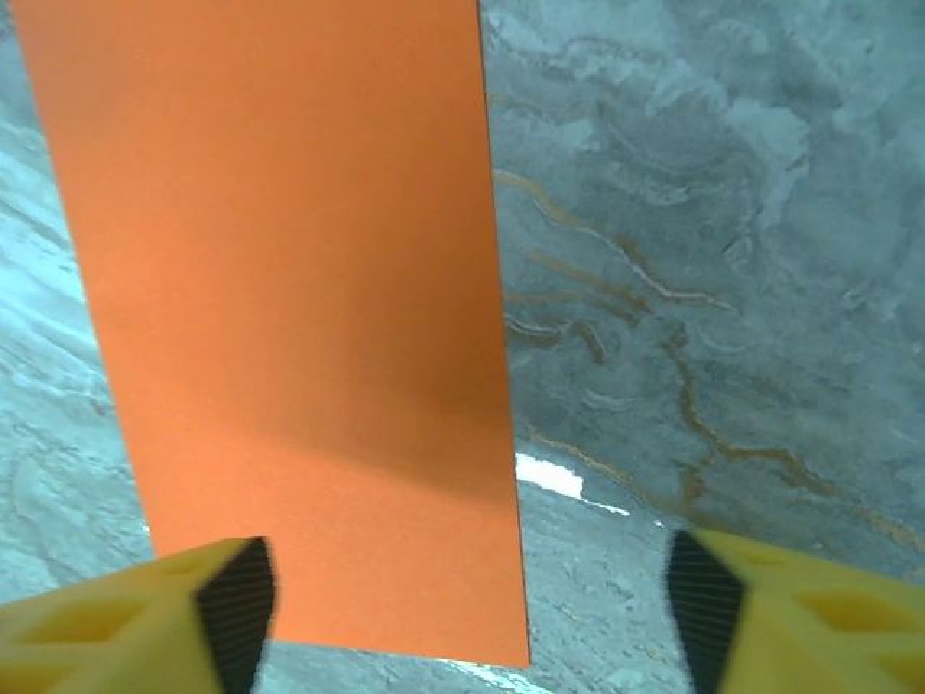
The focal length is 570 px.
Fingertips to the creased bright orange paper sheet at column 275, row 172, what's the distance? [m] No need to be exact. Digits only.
0.08

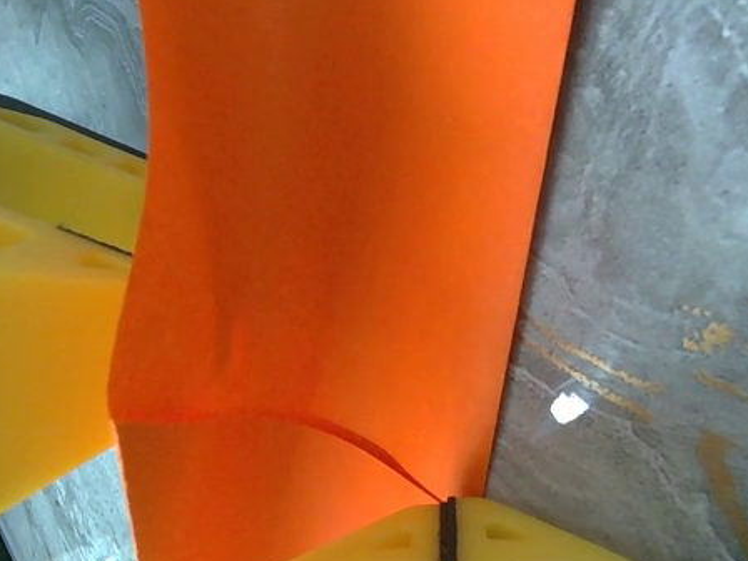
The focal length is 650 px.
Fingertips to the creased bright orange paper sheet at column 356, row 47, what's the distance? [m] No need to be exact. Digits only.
0.07

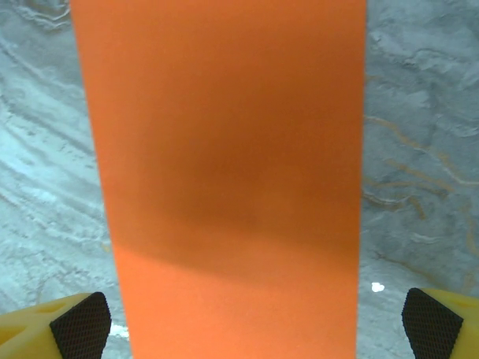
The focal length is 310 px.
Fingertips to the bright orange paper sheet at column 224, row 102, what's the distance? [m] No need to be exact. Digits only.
0.07

